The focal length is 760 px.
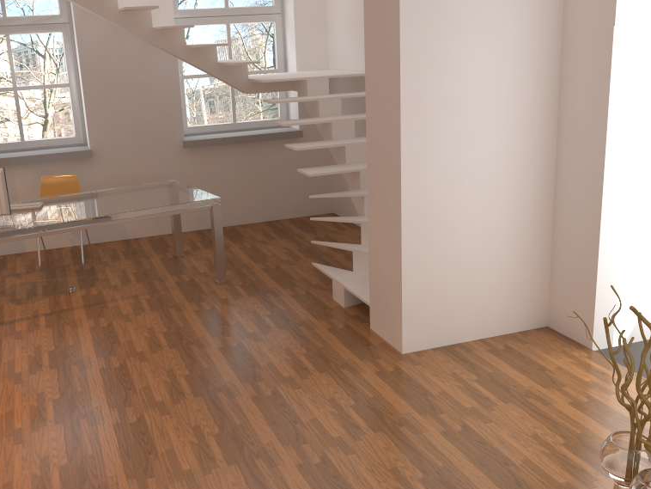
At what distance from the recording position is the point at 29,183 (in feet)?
25.0

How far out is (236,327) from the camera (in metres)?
5.53

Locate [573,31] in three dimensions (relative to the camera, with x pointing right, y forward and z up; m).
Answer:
(1.51, 4.76, 1.30)

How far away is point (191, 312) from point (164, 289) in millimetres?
680

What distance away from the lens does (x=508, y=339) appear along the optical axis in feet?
17.0

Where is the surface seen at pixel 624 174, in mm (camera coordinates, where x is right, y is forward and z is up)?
(1809, 4730, 426)

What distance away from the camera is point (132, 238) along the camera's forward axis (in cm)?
813

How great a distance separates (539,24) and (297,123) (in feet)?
8.17

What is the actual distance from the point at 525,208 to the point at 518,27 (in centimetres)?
114

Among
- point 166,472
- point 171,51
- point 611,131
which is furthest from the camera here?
point 171,51

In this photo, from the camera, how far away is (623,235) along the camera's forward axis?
15.9 ft

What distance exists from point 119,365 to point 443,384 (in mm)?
2091

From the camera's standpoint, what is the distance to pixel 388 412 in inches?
167

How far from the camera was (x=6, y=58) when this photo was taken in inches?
360

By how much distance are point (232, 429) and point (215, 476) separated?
46 cm

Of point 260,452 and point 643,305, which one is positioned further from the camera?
point 643,305

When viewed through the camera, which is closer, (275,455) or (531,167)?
(275,455)

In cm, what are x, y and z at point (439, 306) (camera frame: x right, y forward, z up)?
(74, 502, -40)

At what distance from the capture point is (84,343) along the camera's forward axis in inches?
210

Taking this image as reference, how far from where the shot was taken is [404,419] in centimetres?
416

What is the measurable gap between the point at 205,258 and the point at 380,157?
2.91 metres

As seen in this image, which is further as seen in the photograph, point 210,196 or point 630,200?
point 210,196

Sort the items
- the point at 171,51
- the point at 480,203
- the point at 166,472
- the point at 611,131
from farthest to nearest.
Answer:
1. the point at 171,51
2. the point at 480,203
3. the point at 611,131
4. the point at 166,472
